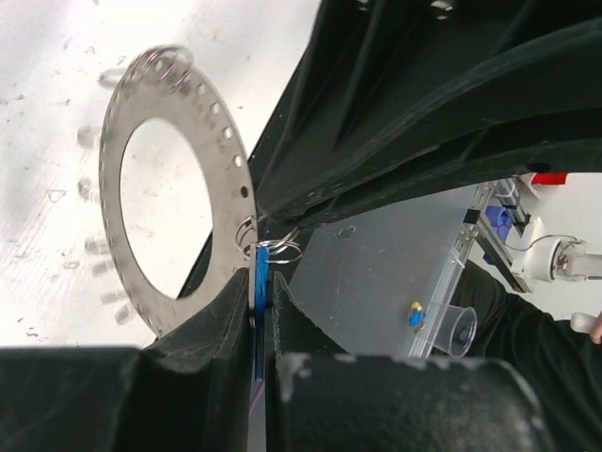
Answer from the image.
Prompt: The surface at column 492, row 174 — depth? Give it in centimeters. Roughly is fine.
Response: 12

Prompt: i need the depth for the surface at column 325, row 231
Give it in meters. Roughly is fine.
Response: 0.54

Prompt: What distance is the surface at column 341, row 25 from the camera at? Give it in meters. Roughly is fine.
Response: 0.13

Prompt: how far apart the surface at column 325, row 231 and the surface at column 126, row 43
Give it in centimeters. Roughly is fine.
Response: 32

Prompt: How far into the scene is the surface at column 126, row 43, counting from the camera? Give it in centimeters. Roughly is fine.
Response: 33

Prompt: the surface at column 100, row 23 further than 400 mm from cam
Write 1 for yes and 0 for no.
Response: 0

